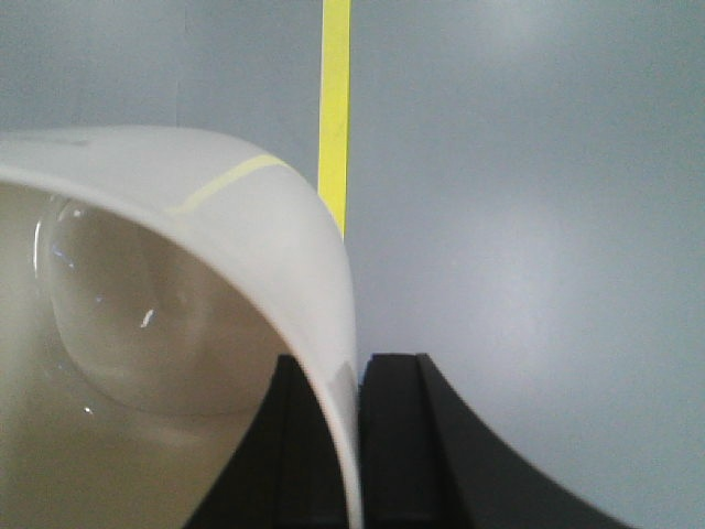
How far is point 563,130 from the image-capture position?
112.6cm

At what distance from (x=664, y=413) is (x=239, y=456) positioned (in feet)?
3.910

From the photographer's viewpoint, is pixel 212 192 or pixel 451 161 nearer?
pixel 212 192

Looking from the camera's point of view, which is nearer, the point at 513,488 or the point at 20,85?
the point at 513,488

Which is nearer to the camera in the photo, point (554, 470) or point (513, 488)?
point (513, 488)

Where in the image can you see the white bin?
(165, 219)

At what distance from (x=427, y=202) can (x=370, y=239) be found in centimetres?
14.3

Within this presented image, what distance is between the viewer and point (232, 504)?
0.226ft

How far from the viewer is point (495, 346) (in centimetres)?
110.4

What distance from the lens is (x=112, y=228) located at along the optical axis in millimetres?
166

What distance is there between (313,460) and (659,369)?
1.173m

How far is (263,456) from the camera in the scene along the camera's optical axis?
3.11 inches

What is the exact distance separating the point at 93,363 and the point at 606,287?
1083mm

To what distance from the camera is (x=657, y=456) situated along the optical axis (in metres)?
1.050

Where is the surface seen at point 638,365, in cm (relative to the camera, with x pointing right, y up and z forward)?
(55.8, -23.2, 107.1)

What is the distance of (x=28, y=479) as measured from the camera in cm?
16.7

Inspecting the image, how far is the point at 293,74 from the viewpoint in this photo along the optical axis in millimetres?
1200

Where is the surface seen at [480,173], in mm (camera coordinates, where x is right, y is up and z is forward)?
(268, 152, 1136)
